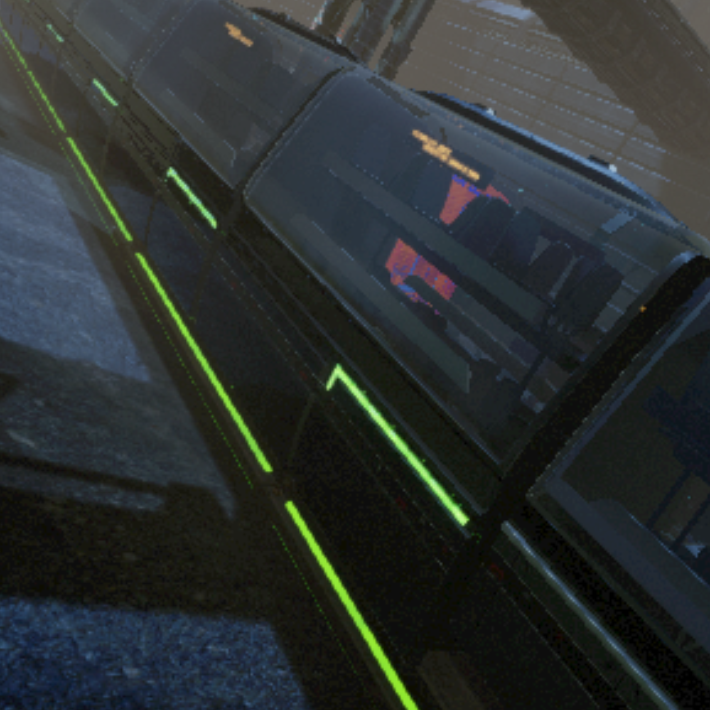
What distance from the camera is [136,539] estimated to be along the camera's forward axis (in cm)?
950

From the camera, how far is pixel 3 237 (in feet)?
55.2

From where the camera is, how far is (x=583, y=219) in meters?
32.1

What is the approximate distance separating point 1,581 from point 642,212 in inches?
282

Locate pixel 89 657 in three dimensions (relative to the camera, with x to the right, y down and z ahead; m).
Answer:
(-2.28, 2.73, 7.45)

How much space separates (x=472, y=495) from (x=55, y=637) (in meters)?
3.90

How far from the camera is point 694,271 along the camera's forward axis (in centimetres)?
675

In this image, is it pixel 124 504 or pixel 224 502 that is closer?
pixel 124 504

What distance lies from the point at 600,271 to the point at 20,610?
6236 millimetres

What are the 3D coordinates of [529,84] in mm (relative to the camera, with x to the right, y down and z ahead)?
(8459, -12605, 37601)

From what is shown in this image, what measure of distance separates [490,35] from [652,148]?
1544 centimetres

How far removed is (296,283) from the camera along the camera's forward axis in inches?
446

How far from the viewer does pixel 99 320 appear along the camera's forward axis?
15.3 m

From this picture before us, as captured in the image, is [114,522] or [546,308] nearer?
[546,308]

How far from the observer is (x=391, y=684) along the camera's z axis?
8.69 meters

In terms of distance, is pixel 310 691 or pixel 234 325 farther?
pixel 234 325

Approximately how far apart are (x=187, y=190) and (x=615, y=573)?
11.5 metres

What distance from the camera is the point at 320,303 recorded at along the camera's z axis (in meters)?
10.6

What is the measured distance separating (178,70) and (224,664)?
51.6 feet

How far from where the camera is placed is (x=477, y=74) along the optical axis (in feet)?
135

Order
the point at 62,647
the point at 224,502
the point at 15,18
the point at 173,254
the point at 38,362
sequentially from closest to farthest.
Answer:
the point at 62,647 → the point at 224,502 → the point at 38,362 → the point at 173,254 → the point at 15,18

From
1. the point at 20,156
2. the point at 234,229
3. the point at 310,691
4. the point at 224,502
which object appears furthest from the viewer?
the point at 20,156

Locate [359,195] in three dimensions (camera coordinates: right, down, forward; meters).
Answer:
(0.19, -2.26, 11.96)
